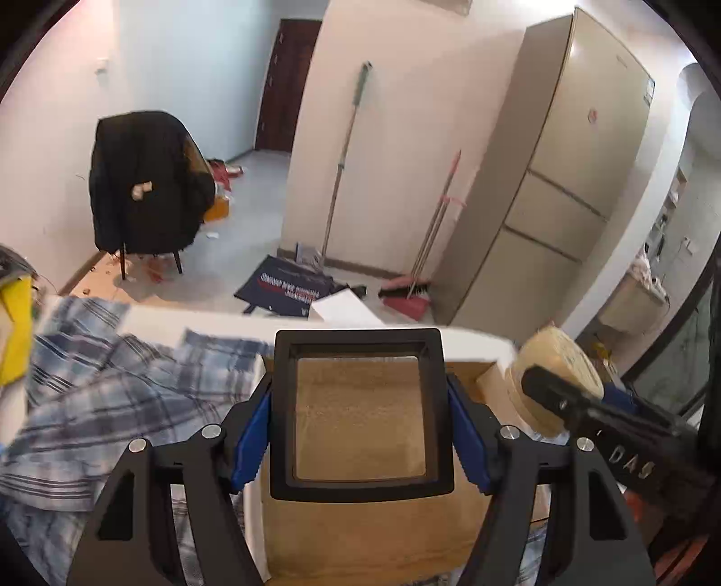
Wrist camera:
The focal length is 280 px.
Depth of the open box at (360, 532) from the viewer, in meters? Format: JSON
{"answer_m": 0.161}
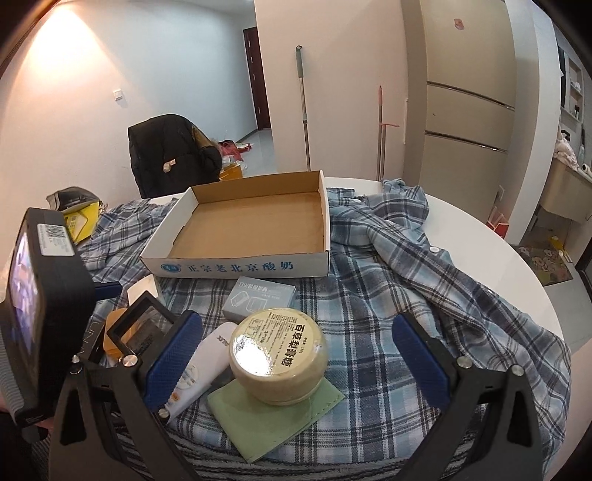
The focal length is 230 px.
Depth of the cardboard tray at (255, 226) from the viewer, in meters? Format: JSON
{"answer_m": 0.335}
